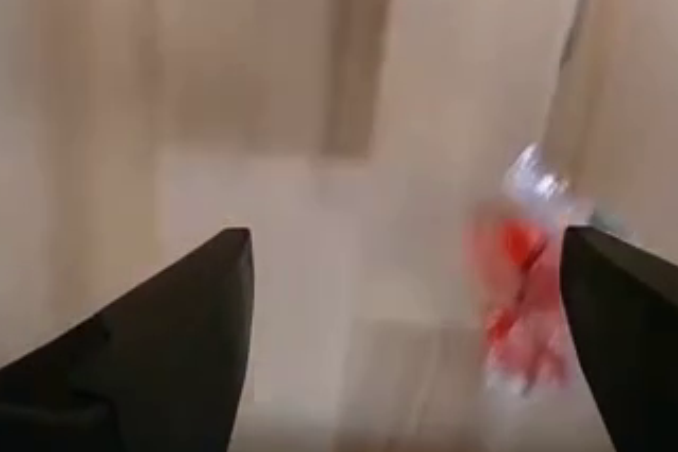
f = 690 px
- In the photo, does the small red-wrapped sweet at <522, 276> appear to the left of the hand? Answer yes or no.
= No.
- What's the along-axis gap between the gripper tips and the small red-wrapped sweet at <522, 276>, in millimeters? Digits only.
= 34
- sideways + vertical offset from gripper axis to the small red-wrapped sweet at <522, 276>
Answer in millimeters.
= right by 26; down by 25
